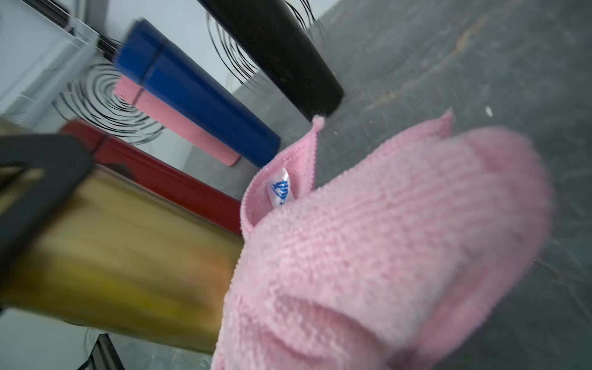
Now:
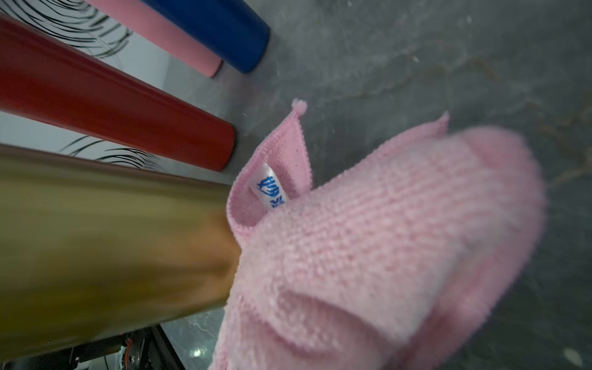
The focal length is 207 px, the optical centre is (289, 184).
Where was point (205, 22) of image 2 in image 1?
[235, 136]
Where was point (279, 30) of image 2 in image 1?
[287, 140]
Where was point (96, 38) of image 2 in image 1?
[137, 130]
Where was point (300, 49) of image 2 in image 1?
hidden
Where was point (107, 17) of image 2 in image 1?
[148, 117]
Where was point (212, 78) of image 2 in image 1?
[231, 167]
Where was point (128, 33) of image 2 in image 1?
[162, 127]
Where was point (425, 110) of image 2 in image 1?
hidden
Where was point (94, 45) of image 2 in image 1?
[134, 135]
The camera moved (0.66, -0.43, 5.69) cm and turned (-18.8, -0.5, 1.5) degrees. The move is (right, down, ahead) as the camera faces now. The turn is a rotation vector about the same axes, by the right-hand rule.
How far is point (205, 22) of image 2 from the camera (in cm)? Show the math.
In image 1: (235, 136)
Lens distortion: small, but non-square pixels can throw off triangulation
Estimated depth ≈ 21.3 cm
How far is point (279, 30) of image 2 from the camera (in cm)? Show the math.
In image 1: (287, 140)
Lens distortion: small, but non-square pixels can throw off triangulation
Estimated depth ≈ 24.2 cm
